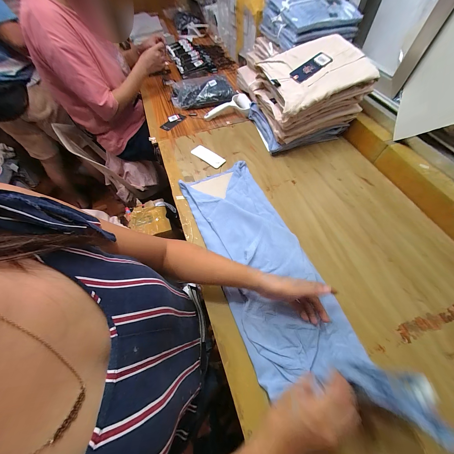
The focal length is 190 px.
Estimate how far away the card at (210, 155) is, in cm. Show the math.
Endpoints: (194, 147), (222, 165)
Real size ≈ 10.6 cm
Size in the image = √((222 - 194)² + (165 - 147)²) = 33 px
Depth = focal length × real size / size in the image = 190 × 10.6 / 33 = 61.0 cm
